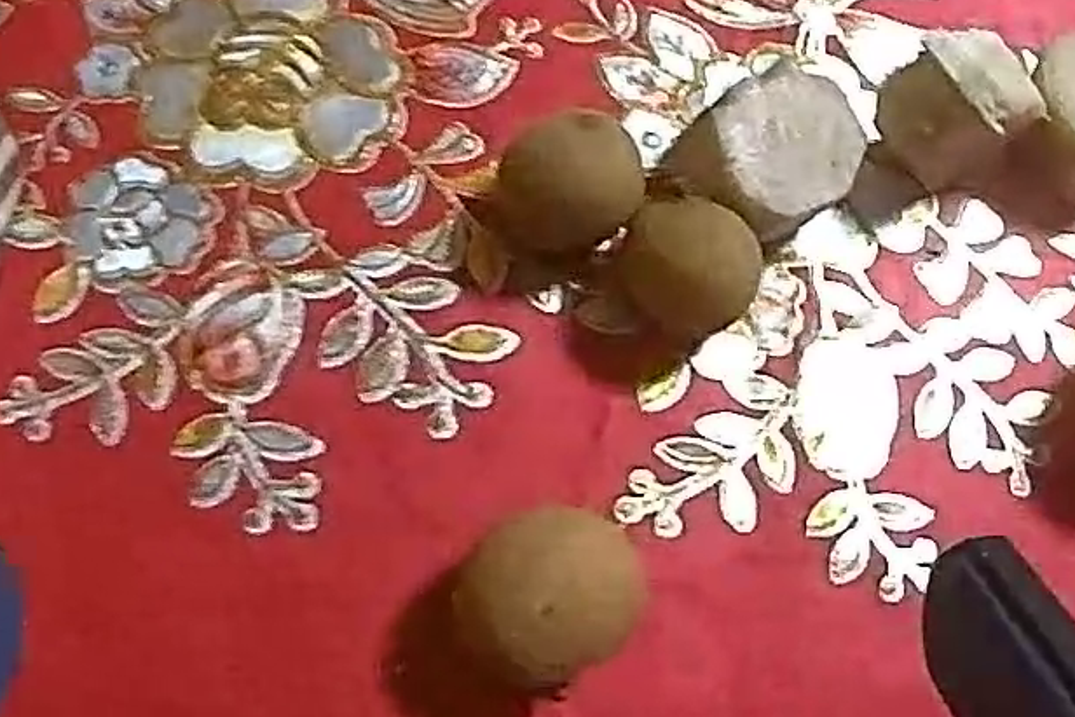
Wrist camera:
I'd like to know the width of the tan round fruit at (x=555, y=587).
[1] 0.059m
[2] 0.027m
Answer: 2
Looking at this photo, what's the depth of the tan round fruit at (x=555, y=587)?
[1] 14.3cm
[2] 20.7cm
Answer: 1
